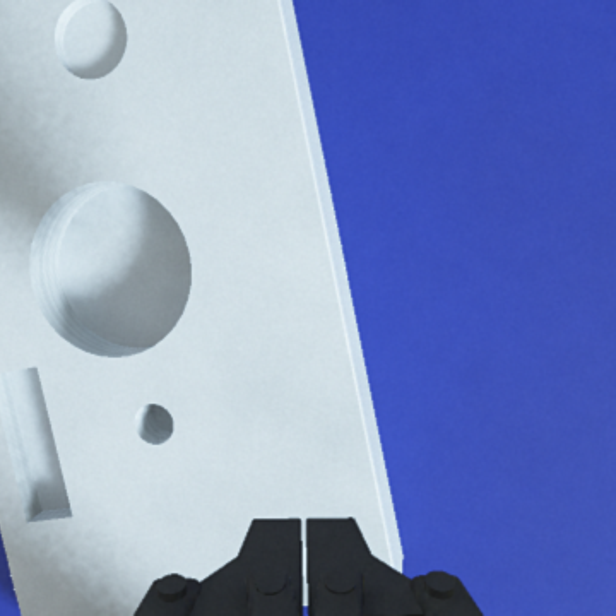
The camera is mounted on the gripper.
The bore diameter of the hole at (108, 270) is 4.8 centimeters.
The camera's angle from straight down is 12 deg.
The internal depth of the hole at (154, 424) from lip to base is 1.2 centimeters.
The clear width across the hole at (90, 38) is 2.1 centimeters.
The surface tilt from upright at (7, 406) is 3 deg.
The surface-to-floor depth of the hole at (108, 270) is 1.5 centimeters.
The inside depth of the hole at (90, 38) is 0.4 centimeters.
